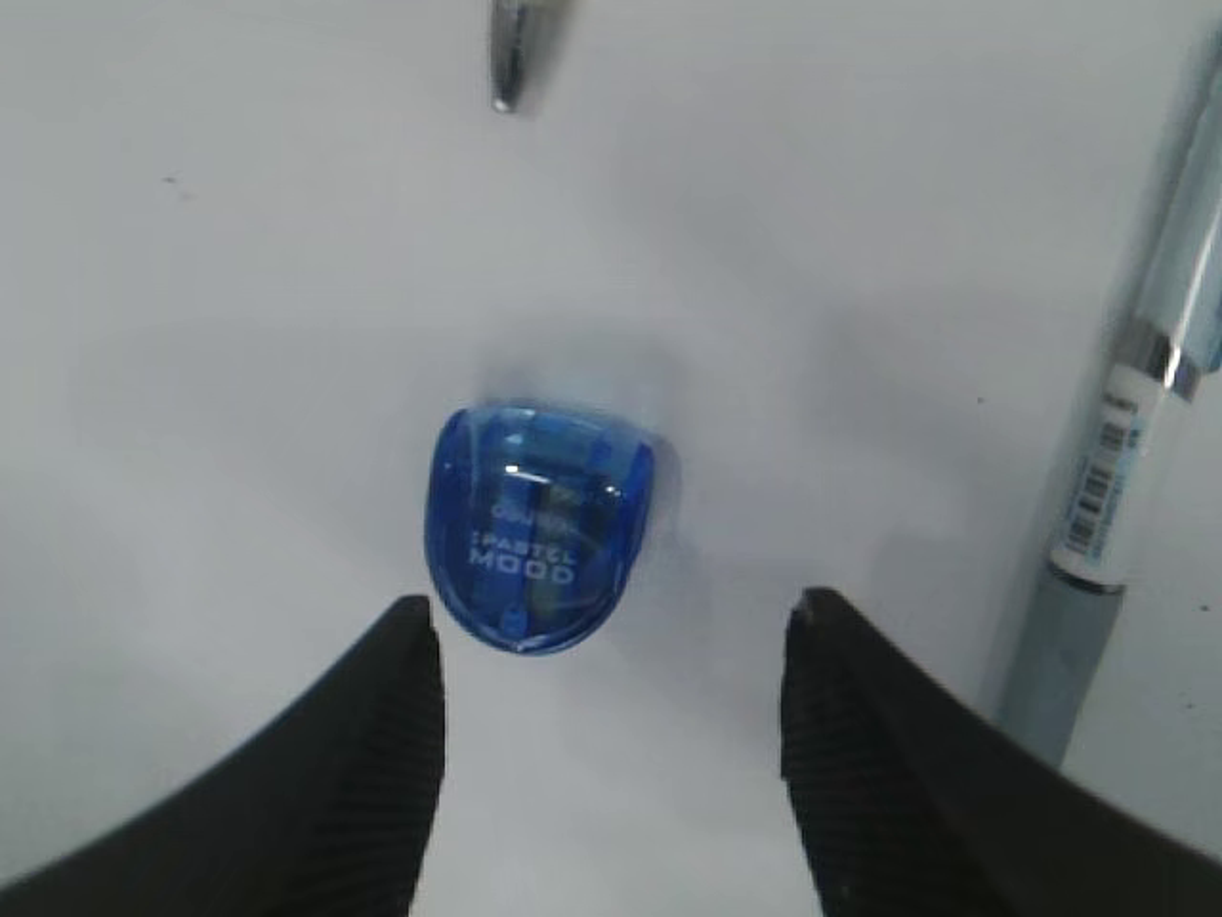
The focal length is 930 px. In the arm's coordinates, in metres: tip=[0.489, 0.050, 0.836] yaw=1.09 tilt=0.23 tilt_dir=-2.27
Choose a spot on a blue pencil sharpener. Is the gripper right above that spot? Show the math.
Blue pencil sharpener: pixel (539, 530)
Going straight down, the gripper lands at: (652, 495)
Error right in the picture ≈ -0.016 m
Error up in the picture ≈ -0.003 m
Picture right, in the arm's axes = (cos(yaw), sin(yaw)) = (cos(1.09), sin(1.09)) = (0.462, 0.887)
Picture up, in the arm's axes = (-sin(yaw), cos(yaw)) = (-0.887, 0.462)
Move = error right × picture right + error up × picture up = -0.016 × (0.462, 0.887) + (-0.003) × (-0.887, 0.462) = (-0.005, -0.016) m
Goal = tip + move = (0.489, 0.050) + (-0.005, -0.016) = (0.484, 0.034) m
Distance to move = √((-0.005)² + (-0.016)²) = 0.017 m
Lined up (within 0.02 m)? 0.017 < 0.02, so yes
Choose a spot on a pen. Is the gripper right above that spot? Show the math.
Pen: pixel (1140, 430)
Going straight down, the gripper lands at: (652, 495)
Error right in the picture ≈ 0.073 m
Error up in the picture ≈ 0.016 m
Picture right, in the arm's axes = (cos(yaw), sin(yaw)) = (cos(1.09), sin(1.09)) = (0.462, 0.887)
Picture up, in the arm's axes = (-sin(yaw), cos(yaw)) = (-0.887, 0.462)
Move = error right × picture right + error up × picture up = 0.073 × (0.462, 0.887) + 0.016 × (-0.887, 0.462) = (0.020, 0.072) m
Goal = tip + move = (0.489, 0.050) + (0.020, 0.072) = (0.509, 0.122) m
Distance to move = √(0.020² + 0.072²) = 0.075 m
Lined up (within 0.02 m)? 0.075 ≥ 0.02, so no
